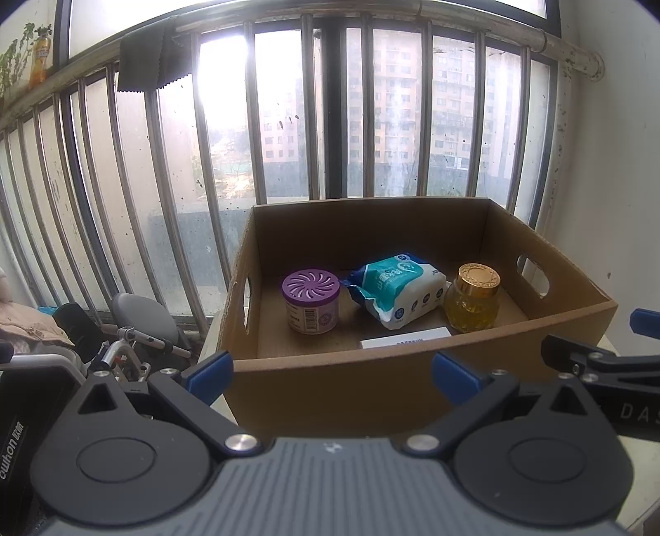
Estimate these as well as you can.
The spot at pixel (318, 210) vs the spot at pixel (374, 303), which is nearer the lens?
the spot at pixel (374, 303)

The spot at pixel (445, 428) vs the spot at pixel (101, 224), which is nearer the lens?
the spot at pixel (445, 428)

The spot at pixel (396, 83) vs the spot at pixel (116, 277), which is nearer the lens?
the spot at pixel (396, 83)

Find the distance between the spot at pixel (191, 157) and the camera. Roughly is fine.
roughly 73cm

